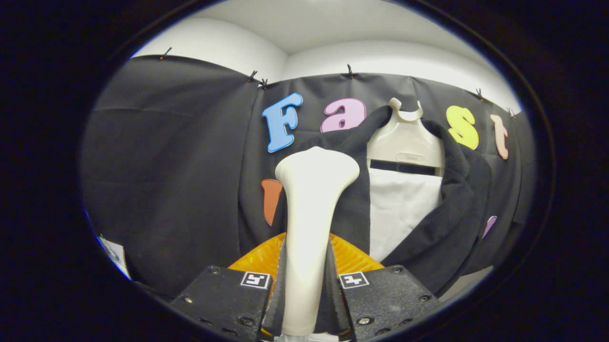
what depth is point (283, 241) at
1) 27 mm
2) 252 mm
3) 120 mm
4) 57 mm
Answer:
3
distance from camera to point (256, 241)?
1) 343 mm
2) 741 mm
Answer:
2
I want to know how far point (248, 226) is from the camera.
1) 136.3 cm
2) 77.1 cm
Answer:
2
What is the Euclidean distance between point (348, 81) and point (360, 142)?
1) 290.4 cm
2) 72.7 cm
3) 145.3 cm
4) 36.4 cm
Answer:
2
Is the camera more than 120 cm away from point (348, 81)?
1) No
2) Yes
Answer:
1
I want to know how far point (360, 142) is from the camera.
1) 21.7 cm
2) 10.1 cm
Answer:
1
